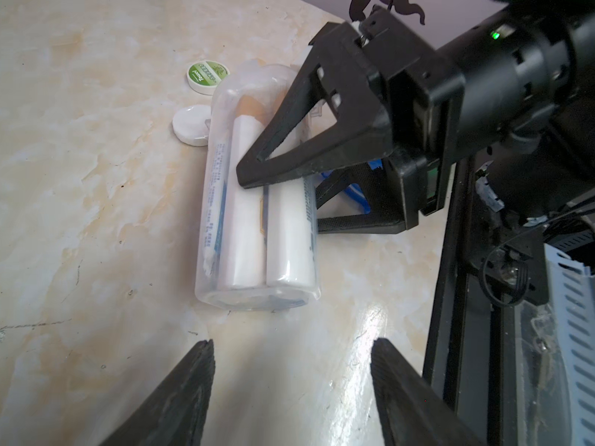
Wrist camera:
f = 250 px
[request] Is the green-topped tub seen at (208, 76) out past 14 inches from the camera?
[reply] No.
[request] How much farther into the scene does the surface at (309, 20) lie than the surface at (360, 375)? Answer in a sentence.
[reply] How much farther the surface at (309, 20) is than the surface at (360, 375) from the camera: 9 inches.
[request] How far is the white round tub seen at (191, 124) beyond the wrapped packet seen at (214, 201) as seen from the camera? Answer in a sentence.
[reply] The extra depth of the white round tub seen at (191, 124) over the wrapped packet seen at (214, 201) is 4 inches.
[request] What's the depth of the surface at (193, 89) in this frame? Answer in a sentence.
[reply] The range from the camera to the surface at (193, 89) is 10 inches.
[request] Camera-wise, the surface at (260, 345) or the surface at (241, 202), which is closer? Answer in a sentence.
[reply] The surface at (260, 345) and the surface at (241, 202) differ in depth, and the closer of them is the surface at (241, 202).
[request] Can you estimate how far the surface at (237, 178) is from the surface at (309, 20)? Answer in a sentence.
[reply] The real-world distance between the surface at (309, 20) and the surface at (237, 178) is approximately 15 inches.
